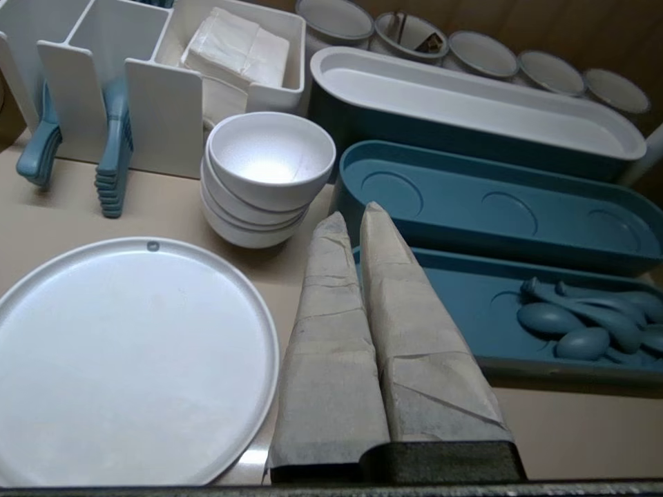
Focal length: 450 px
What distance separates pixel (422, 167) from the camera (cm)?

53.4

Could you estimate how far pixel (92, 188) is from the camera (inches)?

18.9

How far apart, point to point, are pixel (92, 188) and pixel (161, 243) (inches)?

4.6

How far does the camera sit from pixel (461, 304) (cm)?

47.1

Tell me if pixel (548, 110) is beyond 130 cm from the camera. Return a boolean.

false

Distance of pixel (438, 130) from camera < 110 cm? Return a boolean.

true

